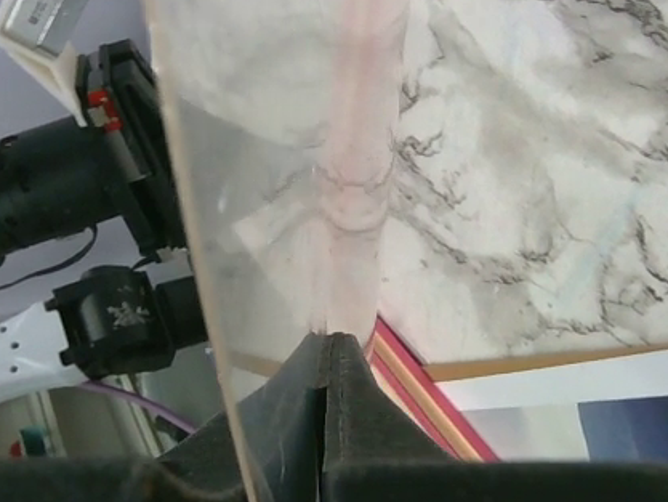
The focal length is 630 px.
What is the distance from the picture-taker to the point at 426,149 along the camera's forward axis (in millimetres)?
309

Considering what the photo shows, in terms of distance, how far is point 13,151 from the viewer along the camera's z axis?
0.309 m

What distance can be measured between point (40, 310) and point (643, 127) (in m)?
0.456

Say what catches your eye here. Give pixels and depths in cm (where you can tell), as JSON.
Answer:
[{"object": "clear pane", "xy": [265, 80]}, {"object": "pink rail", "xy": [428, 393], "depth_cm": 34.0}]

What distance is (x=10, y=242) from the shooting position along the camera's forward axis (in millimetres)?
322

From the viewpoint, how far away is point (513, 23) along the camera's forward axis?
247 millimetres

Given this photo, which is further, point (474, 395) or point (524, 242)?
point (474, 395)

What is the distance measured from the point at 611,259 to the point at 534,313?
49mm

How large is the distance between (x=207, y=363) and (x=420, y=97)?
19.20 inches

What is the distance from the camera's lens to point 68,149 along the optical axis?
309mm

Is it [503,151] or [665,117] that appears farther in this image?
[503,151]

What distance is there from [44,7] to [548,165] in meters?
0.213

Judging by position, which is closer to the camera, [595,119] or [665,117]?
[665,117]

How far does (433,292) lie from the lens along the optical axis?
0.329 metres

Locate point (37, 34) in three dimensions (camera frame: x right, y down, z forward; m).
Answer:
(-0.122, -0.089, 0.261)

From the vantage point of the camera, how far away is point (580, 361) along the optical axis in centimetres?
25.4

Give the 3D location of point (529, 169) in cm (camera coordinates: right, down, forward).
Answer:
(8.0, -3.3, 25.6)

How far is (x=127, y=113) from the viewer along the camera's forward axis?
0.300m
